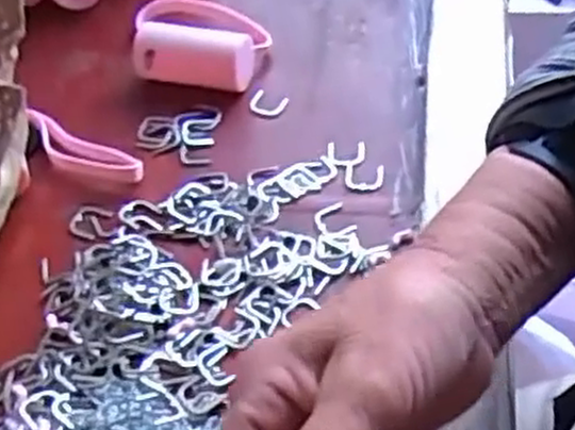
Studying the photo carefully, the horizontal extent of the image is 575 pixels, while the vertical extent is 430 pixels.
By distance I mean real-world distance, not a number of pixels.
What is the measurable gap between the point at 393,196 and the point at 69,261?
16.4cm

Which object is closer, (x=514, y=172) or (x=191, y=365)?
(x=514, y=172)

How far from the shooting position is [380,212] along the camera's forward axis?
0.423 m

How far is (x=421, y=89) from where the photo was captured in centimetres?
47.5

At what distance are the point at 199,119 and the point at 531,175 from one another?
0.228 metres

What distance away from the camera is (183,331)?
1.251 feet

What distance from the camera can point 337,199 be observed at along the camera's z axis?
430 millimetres

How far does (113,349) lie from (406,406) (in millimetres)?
177

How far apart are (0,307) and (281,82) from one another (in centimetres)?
19.7

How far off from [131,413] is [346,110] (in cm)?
20.9

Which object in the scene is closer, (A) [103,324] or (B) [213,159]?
(A) [103,324]

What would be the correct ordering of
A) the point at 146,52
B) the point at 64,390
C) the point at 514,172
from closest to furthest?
the point at 514,172
the point at 64,390
the point at 146,52

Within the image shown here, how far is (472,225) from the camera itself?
0.276m

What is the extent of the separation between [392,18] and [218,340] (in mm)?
244

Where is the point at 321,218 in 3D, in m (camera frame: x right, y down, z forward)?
(0.017, 0.002, 0.422)

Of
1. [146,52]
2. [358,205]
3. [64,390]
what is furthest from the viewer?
[146,52]

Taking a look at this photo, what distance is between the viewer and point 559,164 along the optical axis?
0.958 ft

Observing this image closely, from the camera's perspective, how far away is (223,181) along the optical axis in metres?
0.442

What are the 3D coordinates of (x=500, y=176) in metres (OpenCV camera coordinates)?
(0.075, -0.013, 0.295)

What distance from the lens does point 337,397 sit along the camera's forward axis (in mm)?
238

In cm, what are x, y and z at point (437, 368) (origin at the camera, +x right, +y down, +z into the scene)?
(4.4, 4.6, 24.7)

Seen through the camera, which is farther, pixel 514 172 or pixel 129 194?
pixel 129 194

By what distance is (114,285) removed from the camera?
0.393 metres
